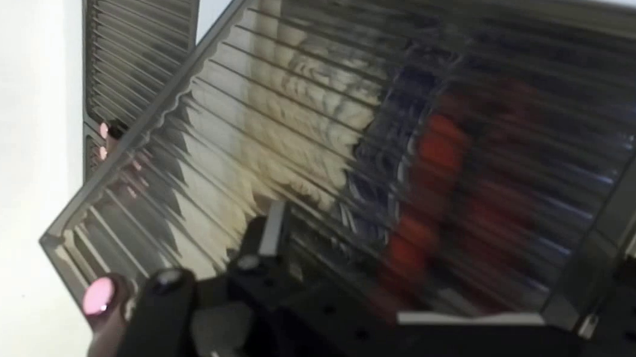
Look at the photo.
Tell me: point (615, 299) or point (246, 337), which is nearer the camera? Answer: Point (615, 299)
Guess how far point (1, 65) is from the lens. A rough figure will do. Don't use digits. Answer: Forty-five centimetres
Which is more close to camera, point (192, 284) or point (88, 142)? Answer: Point (192, 284)
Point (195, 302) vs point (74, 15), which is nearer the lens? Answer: Point (195, 302)
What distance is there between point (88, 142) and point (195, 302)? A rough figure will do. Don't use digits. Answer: Forty-six centimetres
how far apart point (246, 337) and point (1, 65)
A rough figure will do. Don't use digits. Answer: Forty-seven centimetres
